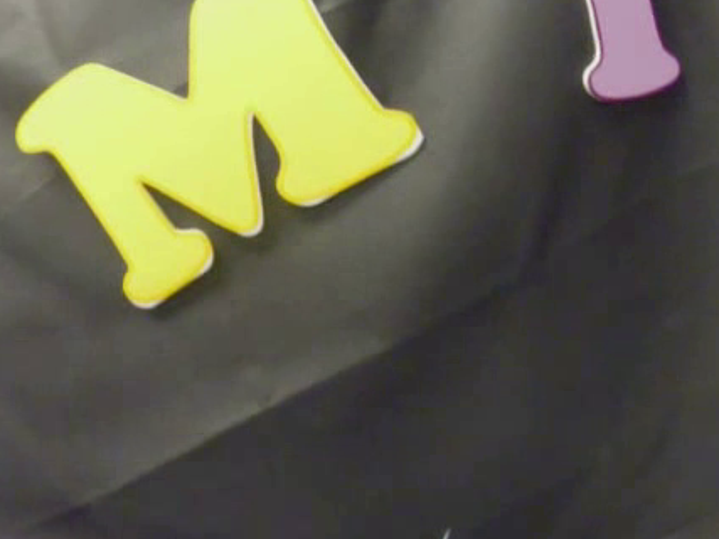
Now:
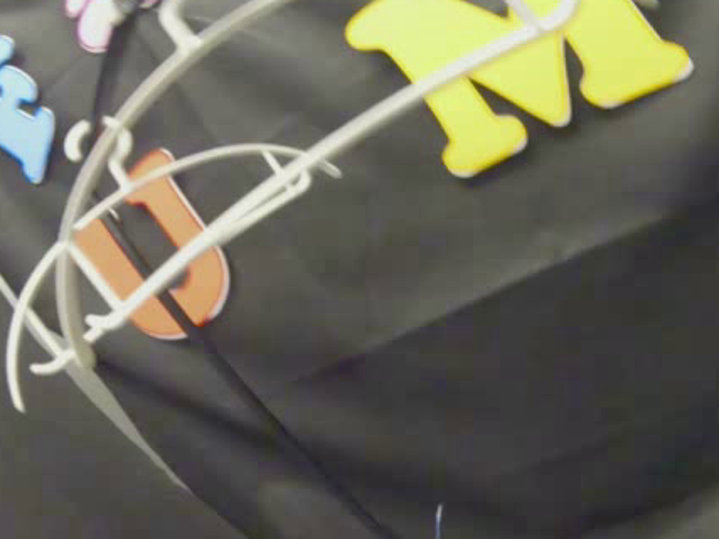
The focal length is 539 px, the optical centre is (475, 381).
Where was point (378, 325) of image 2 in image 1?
[93, 475]
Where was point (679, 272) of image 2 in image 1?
[421, 401]
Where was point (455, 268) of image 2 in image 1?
[154, 414]
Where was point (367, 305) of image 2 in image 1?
[77, 453]
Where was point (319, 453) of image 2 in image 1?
out of view
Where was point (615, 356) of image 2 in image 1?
[360, 497]
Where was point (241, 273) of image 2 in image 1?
out of view
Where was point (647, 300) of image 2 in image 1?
[385, 436]
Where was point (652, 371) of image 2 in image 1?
[409, 508]
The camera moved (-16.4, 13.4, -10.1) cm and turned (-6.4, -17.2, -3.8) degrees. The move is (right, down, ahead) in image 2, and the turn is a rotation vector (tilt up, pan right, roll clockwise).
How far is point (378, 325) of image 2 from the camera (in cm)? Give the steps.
In image 1: (93, 475)
Lens distortion: too large to triangulate
Depth ≈ 79.3 cm
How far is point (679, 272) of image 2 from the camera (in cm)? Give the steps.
In image 1: (421, 401)
Lens distortion: too large to triangulate
Depth ≈ 71.0 cm
